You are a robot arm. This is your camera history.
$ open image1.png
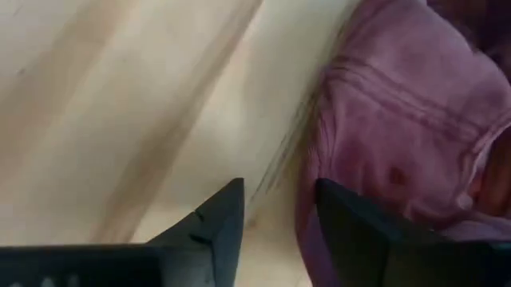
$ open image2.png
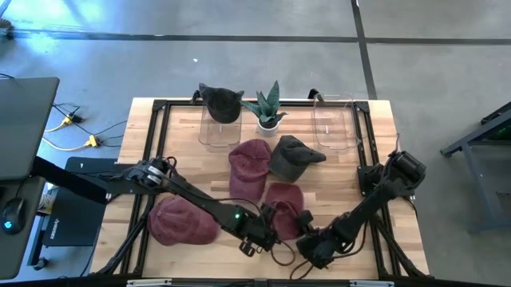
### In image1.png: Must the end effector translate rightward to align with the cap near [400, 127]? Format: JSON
{"estimate": true}

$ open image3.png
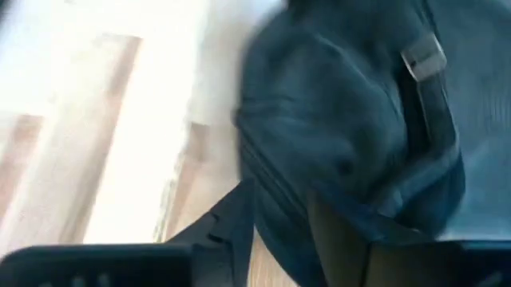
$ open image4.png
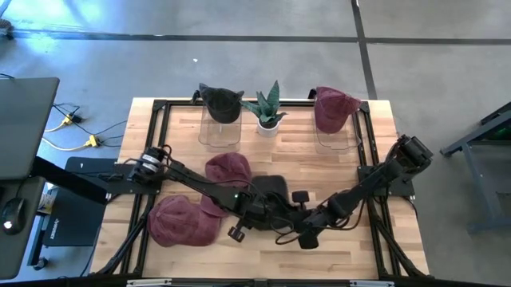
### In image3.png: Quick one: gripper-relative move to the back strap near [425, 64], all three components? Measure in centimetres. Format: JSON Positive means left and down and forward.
{"left_cm": -9.7, "down_cm": -4.5, "forward_cm": 7.9}

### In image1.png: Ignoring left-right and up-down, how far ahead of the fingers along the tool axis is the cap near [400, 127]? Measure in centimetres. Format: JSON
{"estimate_cm": 2.0}

